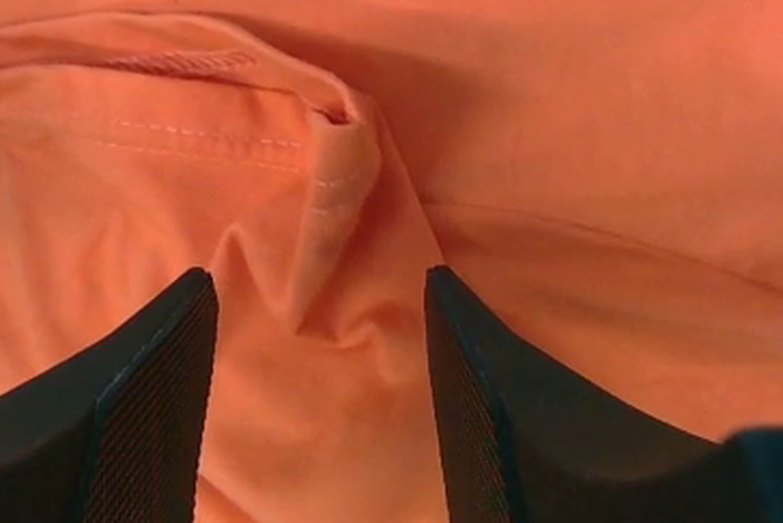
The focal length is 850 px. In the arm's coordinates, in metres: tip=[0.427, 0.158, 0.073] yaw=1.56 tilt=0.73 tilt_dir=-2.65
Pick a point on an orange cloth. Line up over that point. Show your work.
Orange cloth: pixel (725, 171)
Where the gripper would land: (386, 232)
Error right in the picture: about 0.065 m
Error up in the picture: about 0.017 m
Picture right, in the arm's axes = (cos(yaw), sin(yaw)) = (cos(1.56), sin(1.56)) = (0.011, 1.000)
Picture up, in the arm's axes = (-sin(yaw), cos(yaw)) = (-1.000, 0.011)
Move = error right * picture right + error up * picture up = 0.065 * (0.011, 1.000) + 0.017 * (-1.000, 0.011) = (-0.016, 0.065) m
Target = tip + move = (0.427, 0.158) + (-0.016, 0.065) = (0.411, 0.223) m
Distance to move = sqrt((-0.016)^2 + 0.065^2) = 0.067 m
Lined up before moving (within 0.02 m)? 0.067 >= 0.02, so no
